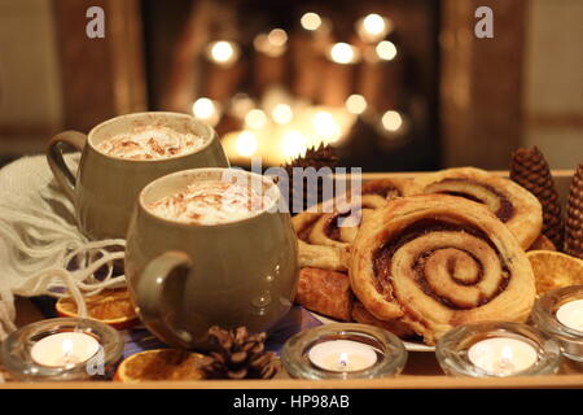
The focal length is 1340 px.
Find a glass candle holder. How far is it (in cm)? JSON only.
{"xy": [343, 353], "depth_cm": 77.0}
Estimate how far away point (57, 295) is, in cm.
84.3
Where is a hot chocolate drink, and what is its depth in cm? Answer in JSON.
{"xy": [211, 204], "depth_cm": 78.1}
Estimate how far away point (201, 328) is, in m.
0.767
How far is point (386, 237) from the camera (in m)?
0.829
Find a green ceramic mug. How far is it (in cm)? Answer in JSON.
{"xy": [119, 174], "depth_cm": 83.7}
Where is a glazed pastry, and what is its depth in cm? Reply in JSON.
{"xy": [439, 266], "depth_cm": 81.3}
